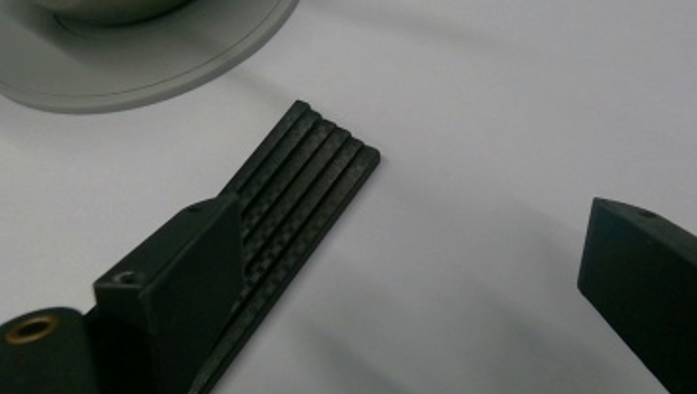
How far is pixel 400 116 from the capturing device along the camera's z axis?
15.5 centimetres

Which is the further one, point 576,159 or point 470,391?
point 576,159

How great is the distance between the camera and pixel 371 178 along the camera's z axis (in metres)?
0.143

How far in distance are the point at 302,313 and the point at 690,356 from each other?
9.1 cm

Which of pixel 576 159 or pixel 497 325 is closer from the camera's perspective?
pixel 497 325

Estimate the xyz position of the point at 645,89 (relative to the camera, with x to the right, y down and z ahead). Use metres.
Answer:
(0.111, -0.040, 0.149)

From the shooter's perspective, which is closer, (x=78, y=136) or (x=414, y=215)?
(x=414, y=215)

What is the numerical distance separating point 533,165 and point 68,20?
0.691 feet

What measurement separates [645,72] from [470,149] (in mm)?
78

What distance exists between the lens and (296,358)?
0.119 meters

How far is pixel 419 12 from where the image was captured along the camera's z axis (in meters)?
0.181

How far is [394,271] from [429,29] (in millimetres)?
107

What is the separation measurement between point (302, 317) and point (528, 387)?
6.4 cm

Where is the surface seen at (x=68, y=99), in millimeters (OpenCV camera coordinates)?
(-112, -39, 173)

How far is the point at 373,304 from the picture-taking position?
0.123 metres

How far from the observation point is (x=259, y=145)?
148mm

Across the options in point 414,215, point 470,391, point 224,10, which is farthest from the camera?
point 224,10

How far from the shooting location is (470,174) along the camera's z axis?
14.0 centimetres

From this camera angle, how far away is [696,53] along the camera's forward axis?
0.154m

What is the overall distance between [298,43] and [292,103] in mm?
34

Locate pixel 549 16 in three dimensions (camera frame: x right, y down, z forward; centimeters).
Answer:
(8.6, -7.7, 17.2)

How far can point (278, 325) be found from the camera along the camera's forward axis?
0.406ft

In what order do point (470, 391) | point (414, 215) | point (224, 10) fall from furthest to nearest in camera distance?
point (224, 10)
point (414, 215)
point (470, 391)
